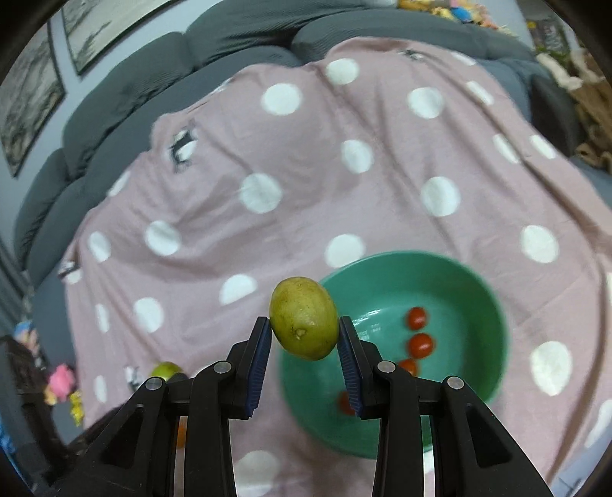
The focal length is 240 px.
Operator: depth check: moving the yellow-green fruit near 302,309 to the green bowl near 377,289, does it go closer to the camera or farther from it?
Robot: Farther.
Operator: Based on the photo, is the yellow-green fruit near 302,309 too wide to grip with fingers that open to 15mm?
Robot: Yes.
